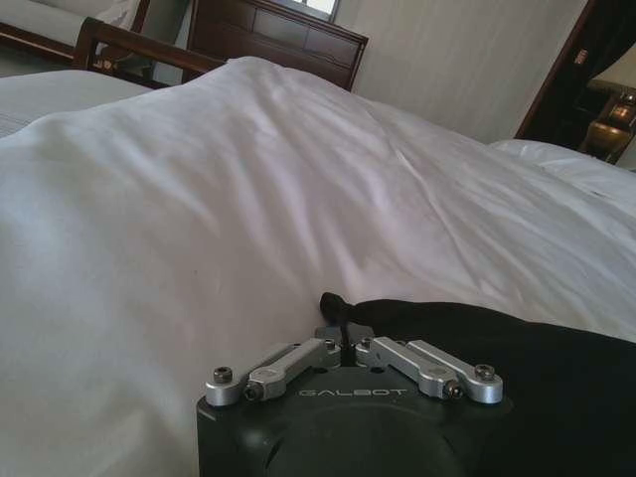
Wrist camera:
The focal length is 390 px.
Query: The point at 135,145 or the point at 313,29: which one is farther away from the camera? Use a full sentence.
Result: Comparing the point at 313,29 and the point at 135,145, the more distant object is the point at 313,29.
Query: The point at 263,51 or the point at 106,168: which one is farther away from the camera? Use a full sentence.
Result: Comparing the point at 106,168 and the point at 263,51, the more distant object is the point at 263,51.
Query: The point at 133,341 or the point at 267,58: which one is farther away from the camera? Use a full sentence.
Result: Comparing the point at 267,58 and the point at 133,341, the more distant object is the point at 267,58.
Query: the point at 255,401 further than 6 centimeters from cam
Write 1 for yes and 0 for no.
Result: 1
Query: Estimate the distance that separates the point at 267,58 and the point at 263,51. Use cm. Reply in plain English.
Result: Straight-line distance, the point at 267,58 to the point at 263,51: 5.0 centimeters.
